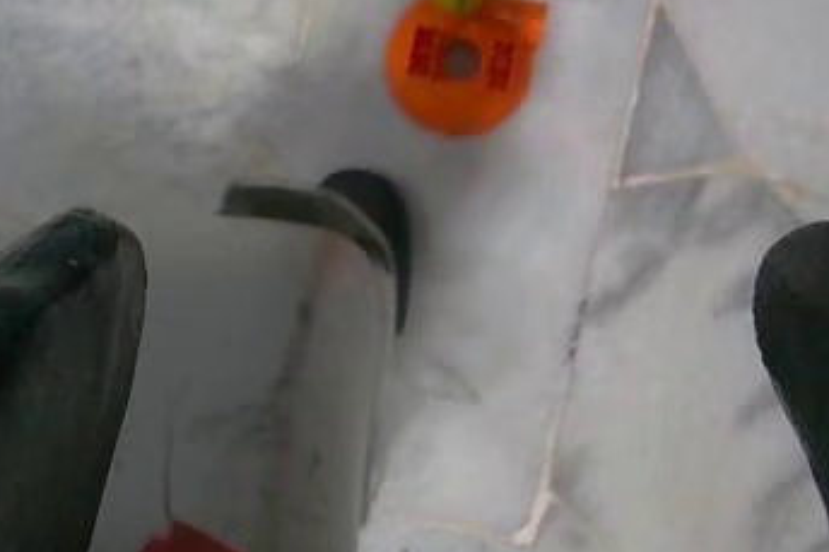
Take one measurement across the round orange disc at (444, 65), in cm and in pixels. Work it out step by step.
Actual size ≈ 9.0 cm
Edges: (386, 65), (533, 65)
Size in pixels = 533 - 386 = 147 px
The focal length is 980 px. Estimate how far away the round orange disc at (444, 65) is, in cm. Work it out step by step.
Distance = focal length × actual size / size in pixels = 980 × 9.0 / 147 = 60.0 cm
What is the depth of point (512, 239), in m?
0.622
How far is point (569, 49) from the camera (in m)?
0.607
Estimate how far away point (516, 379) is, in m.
0.630
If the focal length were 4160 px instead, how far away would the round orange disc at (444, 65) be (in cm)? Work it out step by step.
Distance = focal length × actual size / size in pixels = 4160 × 9.0 / 147 = 254.7 cm
